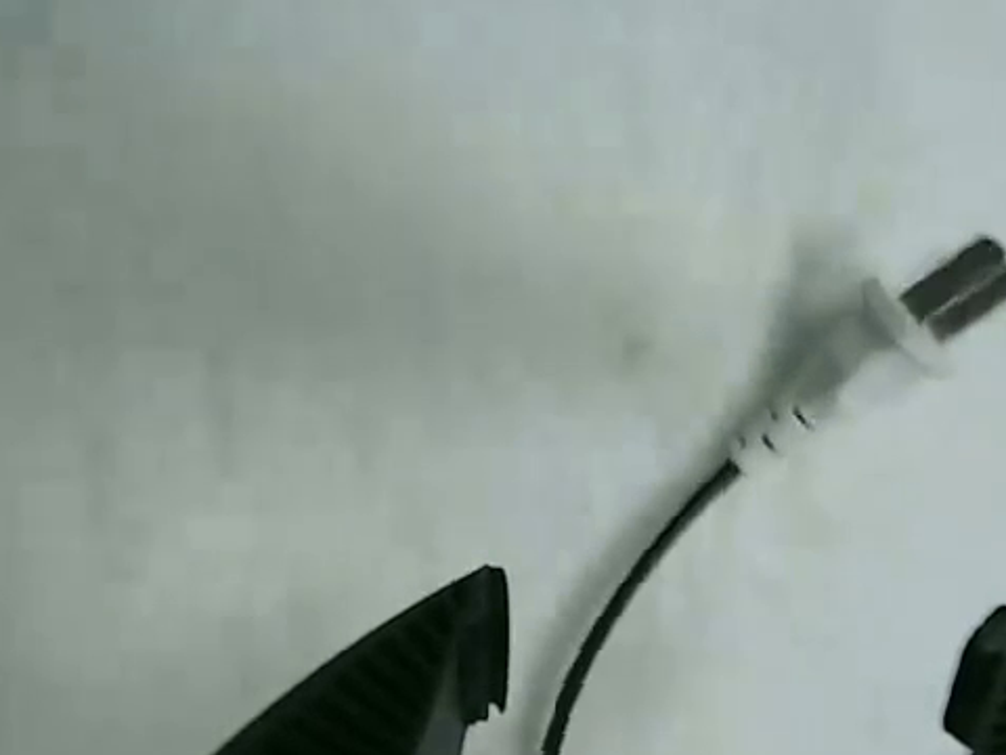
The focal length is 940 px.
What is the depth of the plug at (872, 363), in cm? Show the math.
Physical size ≈ 1.7 cm
Endpoints: (848, 313), (890, 398)
Size in pixels = √((890 - 848)² + (398 - 313)²) = 95 px
Distance = focal length × physical size / size in pixels = 940 × 1.7 / 95 = 16.8 cm
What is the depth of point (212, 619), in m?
0.181
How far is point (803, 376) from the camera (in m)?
0.170
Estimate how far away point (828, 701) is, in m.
0.191
